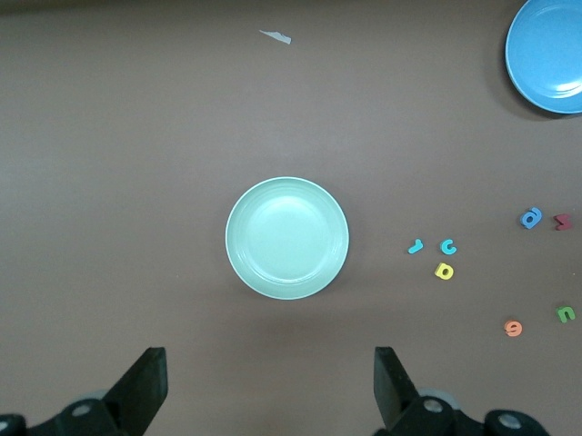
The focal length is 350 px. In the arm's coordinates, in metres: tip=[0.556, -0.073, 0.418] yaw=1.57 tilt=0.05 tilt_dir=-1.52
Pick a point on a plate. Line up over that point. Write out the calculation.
Plate: pixel (287, 236)
Where the gripper would land: (299, 236)
Offset right in the image: about -0.020 m
Offset up in the image: about 0.000 m
Image right, in the arm's axes = (cos(yaw), sin(yaw)) = (cos(1.57), sin(1.57)) = (0.001, 1.000)
Image up, in the arm's axes = (-sin(yaw), cos(yaw)) = (-1.000, 0.001)
Move = offset right * image right + offset up * image up = -0.020 * (0.001, 1.000) + 0.000 * (-1.000, 0.001) = (0.000, -0.020) m
Goal = tip + move = (0.556, -0.073) + (0.000, -0.020) = (0.556, -0.093) m
Distance to move = sqrt(0.000^2 + (-0.020)^2) = 0.02000 m
Lined up before the move (within 0.02 m)? 0.02000 >= 0.02, so no
